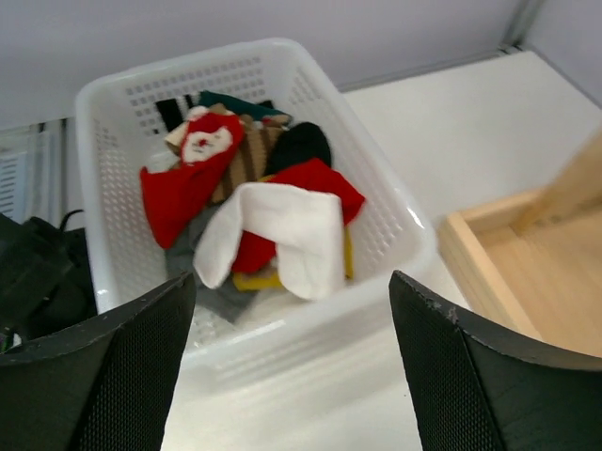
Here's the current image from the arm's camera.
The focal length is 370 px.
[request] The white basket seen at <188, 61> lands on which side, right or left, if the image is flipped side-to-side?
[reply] right
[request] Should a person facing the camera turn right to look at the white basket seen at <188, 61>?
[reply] yes
